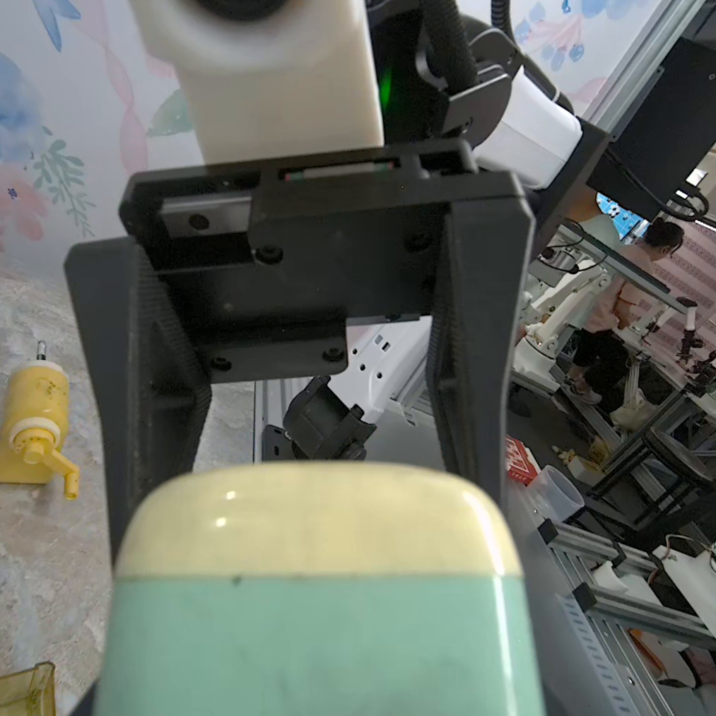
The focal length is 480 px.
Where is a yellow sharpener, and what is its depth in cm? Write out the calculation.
Location: (28, 460)
Edges: (34, 483), (57, 365)
Size in the image = √((57 - 34)² + (483 - 365)²) = 120 px
Real size ≈ 9.7 cm
Distance = focal length · real size / size in the image = 480 · 9.7 / 120 = 38.8 cm
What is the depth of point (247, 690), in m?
0.05
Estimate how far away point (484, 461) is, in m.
0.10
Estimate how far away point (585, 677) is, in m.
0.56
